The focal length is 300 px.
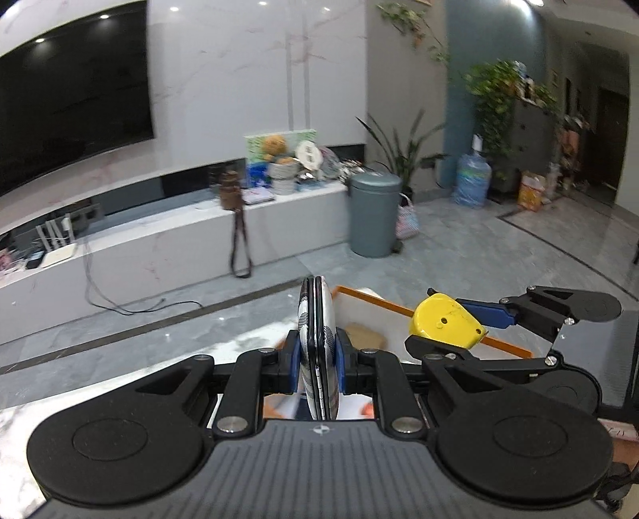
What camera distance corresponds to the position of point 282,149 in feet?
4.531

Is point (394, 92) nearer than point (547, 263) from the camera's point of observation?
No

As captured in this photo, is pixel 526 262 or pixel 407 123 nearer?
pixel 526 262

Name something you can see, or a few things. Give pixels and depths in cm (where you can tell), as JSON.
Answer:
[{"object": "yellow tape measure", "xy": [445, 321], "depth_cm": 18.4}, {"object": "flat plaid-patterned case", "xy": [318, 347], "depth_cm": 11.0}, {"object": "orange-rimmed tray", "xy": [505, 347], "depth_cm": 30.9}, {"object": "marble tabletop", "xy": [39, 416]}]

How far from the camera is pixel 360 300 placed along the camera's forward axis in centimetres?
40.9

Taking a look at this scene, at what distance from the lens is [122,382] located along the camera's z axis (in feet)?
1.283

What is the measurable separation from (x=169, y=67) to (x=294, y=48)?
2.089ft

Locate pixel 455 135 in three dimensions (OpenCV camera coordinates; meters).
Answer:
(1.067, -1.044, 2.016)

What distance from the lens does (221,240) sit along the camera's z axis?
1295 millimetres

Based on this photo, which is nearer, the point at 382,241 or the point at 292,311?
the point at 292,311

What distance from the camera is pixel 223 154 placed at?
135.2 cm

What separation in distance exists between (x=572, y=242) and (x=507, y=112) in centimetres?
113.4

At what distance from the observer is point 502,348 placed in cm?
31.1

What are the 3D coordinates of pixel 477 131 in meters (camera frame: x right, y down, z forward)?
(1.332, -1.148, 2.077)

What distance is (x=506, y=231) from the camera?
1757mm

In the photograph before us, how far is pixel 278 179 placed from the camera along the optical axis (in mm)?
1415

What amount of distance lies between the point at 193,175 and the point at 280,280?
27.65 inches

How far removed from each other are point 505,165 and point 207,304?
94.97 inches
